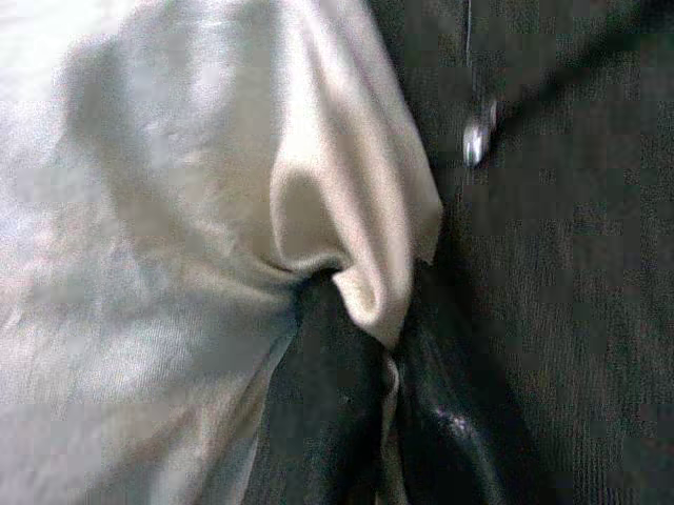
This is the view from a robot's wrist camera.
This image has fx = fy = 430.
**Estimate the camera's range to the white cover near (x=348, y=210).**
~0.067 metres.

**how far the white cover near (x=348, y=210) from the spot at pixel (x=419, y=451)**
~0.037 metres.

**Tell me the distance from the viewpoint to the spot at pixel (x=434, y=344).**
~0.064 metres.

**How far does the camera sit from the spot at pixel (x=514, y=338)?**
~0.088 metres.

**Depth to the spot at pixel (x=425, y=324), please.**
~0.065 metres.

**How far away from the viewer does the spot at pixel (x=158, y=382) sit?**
~0.076 metres.

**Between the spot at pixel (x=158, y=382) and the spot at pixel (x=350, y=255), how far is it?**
~0.041 metres.

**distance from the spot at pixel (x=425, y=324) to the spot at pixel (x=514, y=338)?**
~0.034 metres.

